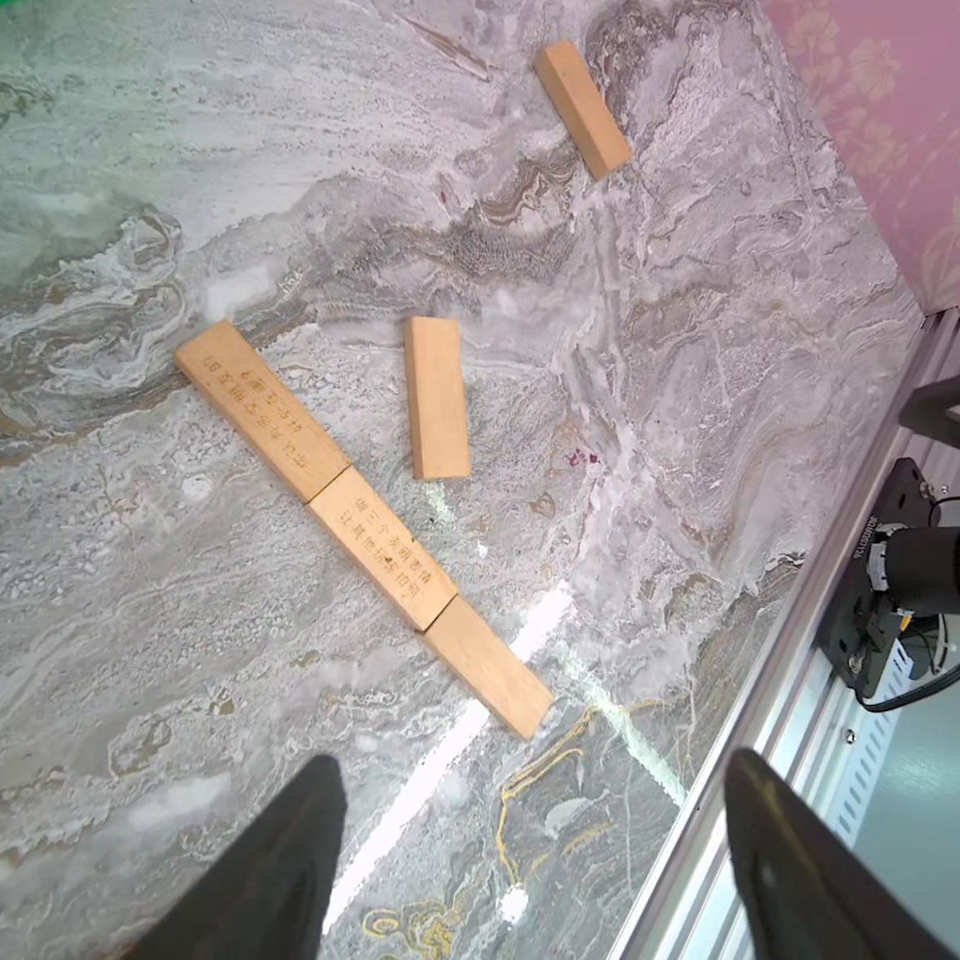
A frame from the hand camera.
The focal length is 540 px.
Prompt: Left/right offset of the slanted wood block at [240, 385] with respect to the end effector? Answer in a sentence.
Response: The arm's lateral step to align the jaws with the slanted wood block at [240, 385] is 12.1 cm to the left.

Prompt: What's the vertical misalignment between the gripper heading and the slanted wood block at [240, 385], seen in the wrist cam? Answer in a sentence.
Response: In the end effector frame, the vertical misalignment between the approach axis and the slanted wood block at [240, 385] is 1.8 cm up.

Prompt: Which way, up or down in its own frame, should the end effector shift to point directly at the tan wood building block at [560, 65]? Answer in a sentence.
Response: For pointing at the tan wood building block at [560, 65], the required vertical shift in the gripper frame is up.

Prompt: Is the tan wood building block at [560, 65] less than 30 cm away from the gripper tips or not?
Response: No.

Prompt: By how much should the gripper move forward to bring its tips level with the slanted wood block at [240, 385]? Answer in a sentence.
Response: Depth-wise, along the approach, the slanted wood block at [240, 385] lies in front of the fingers by 15.1 cm.

